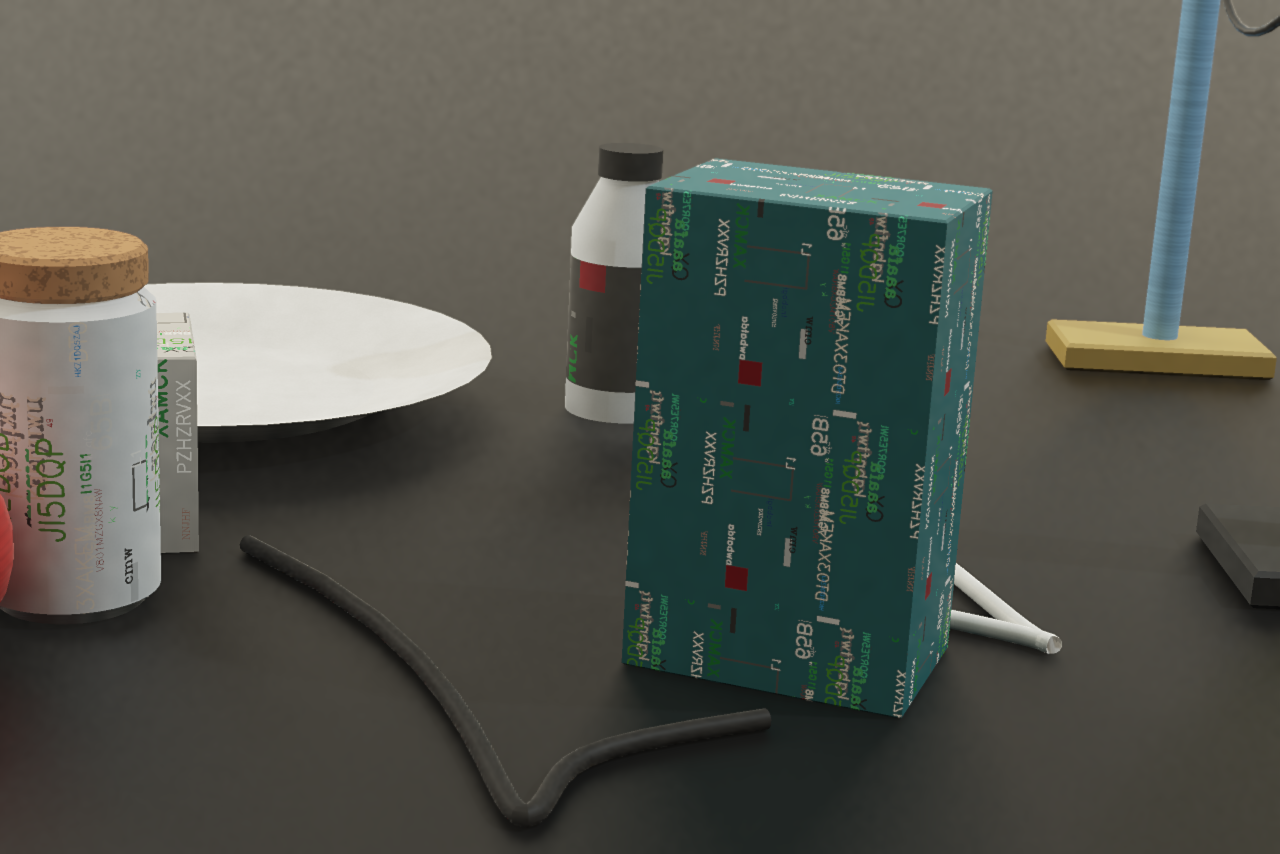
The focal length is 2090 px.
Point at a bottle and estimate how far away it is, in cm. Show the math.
Location: (608, 285)
Opposite edges: (592, 419), (623, 143)
Size in the image = √((623 − 592)² + (419 − 143)²) = 278 px
Physical size ≈ 13.0 cm
Depth = focal length × physical size ÷ size in the image = 2090 × 13.0 ÷ 278 = 97.7 cm
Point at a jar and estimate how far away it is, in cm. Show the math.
Location: (78, 423)
Opposite edges: (80, 227), (80, 623)
Size in the image = 623 − 227 = 396 px
Physical size ≈ 13.5 cm
Depth = focal length × physical size ÷ size in the image = 2090 × 13.5 ÷ 396 = 71.2 cm
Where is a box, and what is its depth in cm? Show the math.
Location: (801, 428)
Opposite edges: (769, 692), (821, 170)
Size in the image = √((821 − 769)² + (692 − 170)²) = 525 px
Physical size ≈ 17.3 cm
Depth = focal length × physical size ÷ size in the image = 2090 × 17.3 ÷ 525 = 68.9 cm
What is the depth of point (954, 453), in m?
0.694
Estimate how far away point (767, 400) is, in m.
0.664
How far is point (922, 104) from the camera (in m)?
2.136
